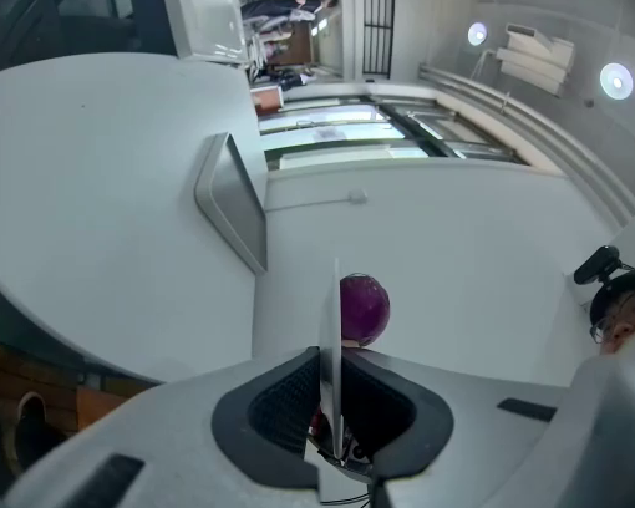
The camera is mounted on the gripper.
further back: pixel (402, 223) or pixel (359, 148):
pixel (359, 148)
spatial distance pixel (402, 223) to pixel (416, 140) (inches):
75
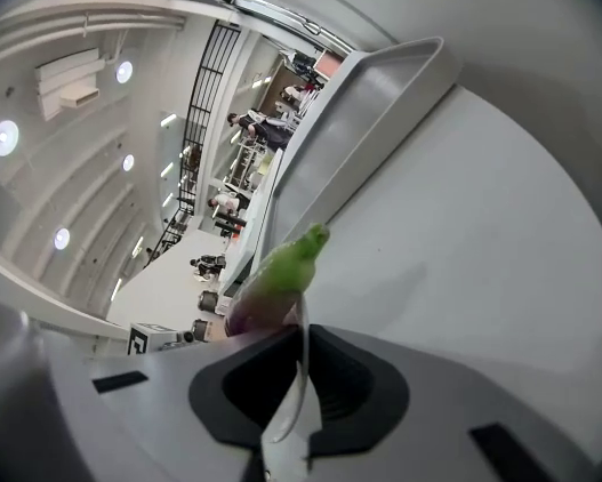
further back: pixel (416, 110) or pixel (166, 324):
pixel (166, 324)
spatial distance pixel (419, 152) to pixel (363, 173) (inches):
2
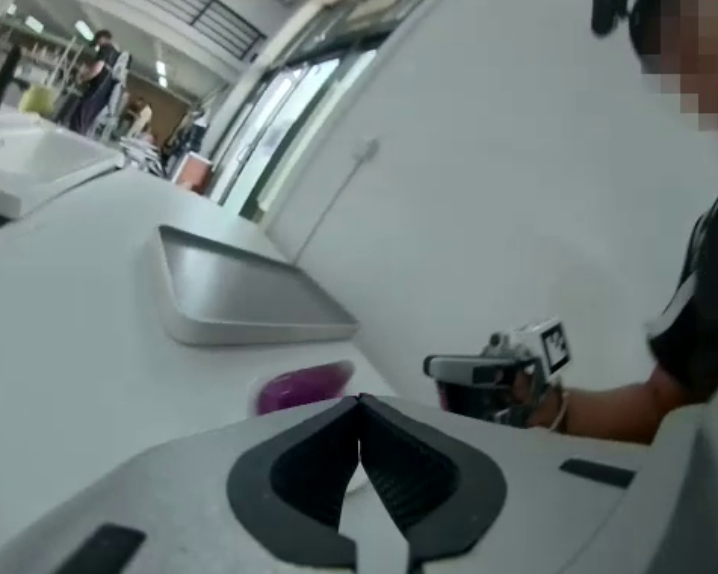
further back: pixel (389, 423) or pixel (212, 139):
pixel (212, 139)
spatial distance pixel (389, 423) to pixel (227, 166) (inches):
131
